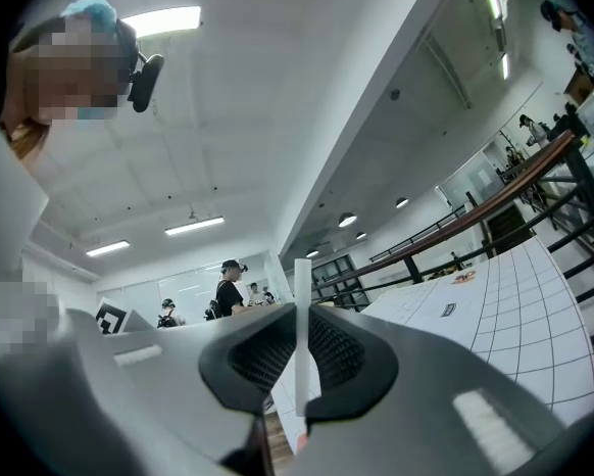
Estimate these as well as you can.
true distance the spot at x=240, y=215 to the straw at x=301, y=288: 3.8 m
true distance the spot at x=410, y=318 to the spot at x=190, y=213: 3.8 m
true distance the spot at x=182, y=153 to the spot at x=409, y=305: 3.1 m
true distance the spot at x=252, y=120 to the spot at x=159, y=197: 2.2 m
depth at the spot at x=252, y=120: 1.9 m
lens-to-straw at x=301, y=288 distance: 0.1 m
camera range to the spot at x=190, y=213: 3.0 m
depth reading for the spot at x=159, y=197: 2.3 m
